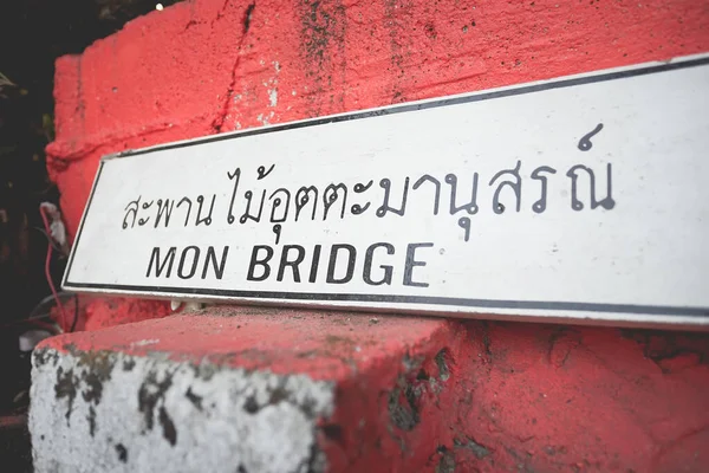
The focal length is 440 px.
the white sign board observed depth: 50.7 cm
